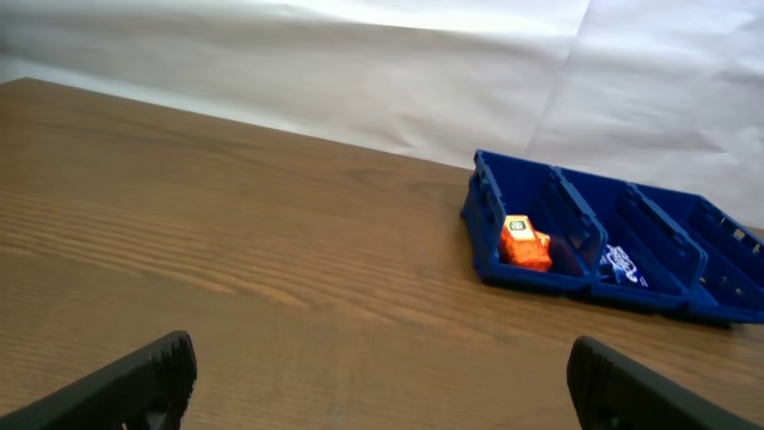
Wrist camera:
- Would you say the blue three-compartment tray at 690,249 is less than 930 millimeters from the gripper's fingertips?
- yes
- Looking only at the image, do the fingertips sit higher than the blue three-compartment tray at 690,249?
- no
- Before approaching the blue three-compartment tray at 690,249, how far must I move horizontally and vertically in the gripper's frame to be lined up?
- right: 287 millimeters, down: 118 millimeters
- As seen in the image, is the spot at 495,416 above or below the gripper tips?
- below
